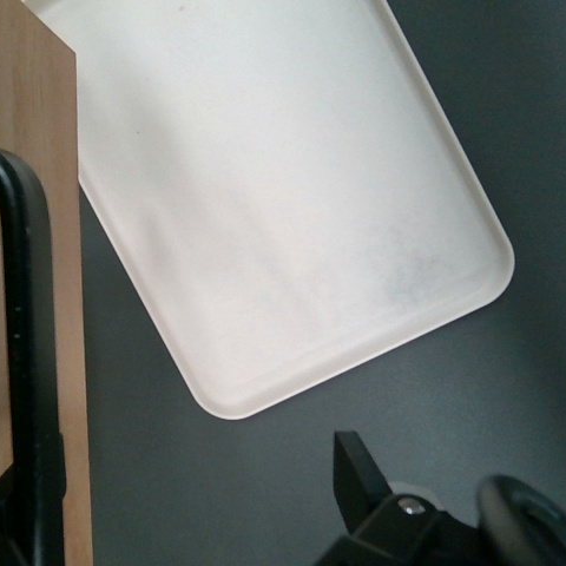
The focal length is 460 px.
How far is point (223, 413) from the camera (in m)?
0.377
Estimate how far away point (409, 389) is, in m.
0.358
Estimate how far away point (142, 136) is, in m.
0.364
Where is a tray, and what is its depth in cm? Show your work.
Location: (282, 188)
Edges: (105, 229), (420, 71)
Size in pixels = sqrt((420 - 105)^2 + (229 - 71)^2) = 352 px
Actual size ≈ 27.1 cm
Depth = focal length * actual size / size in pixels = 460 * 27.1 / 352 = 35.4 cm
